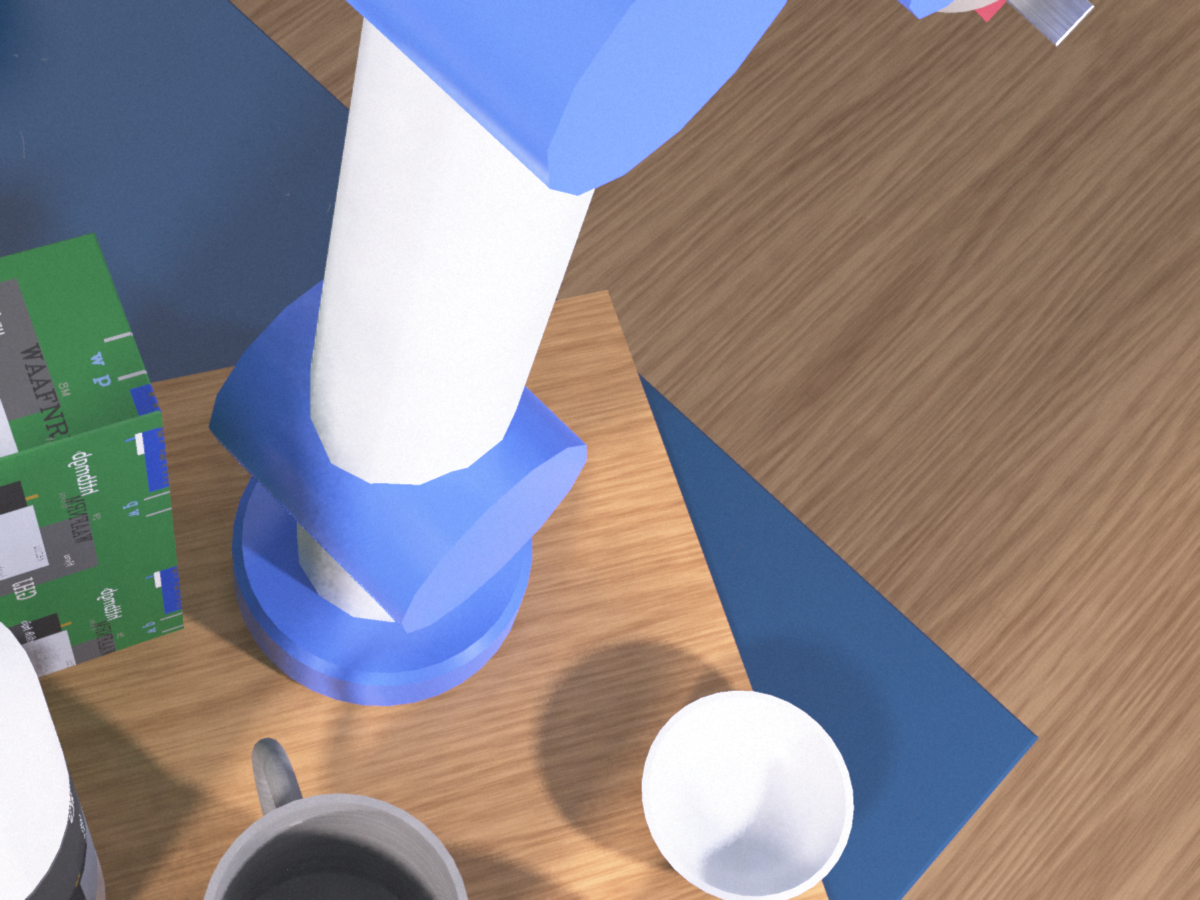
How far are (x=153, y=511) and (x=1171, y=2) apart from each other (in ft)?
5.22

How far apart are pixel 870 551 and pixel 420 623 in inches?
39.29

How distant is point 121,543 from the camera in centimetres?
66.8

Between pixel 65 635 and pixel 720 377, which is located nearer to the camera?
pixel 65 635

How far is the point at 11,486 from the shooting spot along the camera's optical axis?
59.3 cm

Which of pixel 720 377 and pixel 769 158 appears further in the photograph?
pixel 769 158

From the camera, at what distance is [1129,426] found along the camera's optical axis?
5.677 ft

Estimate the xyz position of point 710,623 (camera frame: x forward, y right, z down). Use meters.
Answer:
(0.812, 0.048, 0.076)

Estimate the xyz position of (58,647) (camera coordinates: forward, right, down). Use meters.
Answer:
(0.733, -0.213, 0.078)

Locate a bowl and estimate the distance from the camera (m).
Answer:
(747,797), 0.777 m

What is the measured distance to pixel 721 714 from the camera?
77.7 centimetres

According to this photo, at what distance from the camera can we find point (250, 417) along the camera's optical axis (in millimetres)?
654

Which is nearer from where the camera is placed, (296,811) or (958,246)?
(296,811)

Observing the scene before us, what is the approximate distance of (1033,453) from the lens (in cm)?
170.1

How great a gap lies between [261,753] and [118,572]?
0.293 ft

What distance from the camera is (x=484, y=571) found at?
0.70 meters

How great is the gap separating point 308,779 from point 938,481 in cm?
101.6

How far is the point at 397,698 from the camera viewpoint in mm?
761
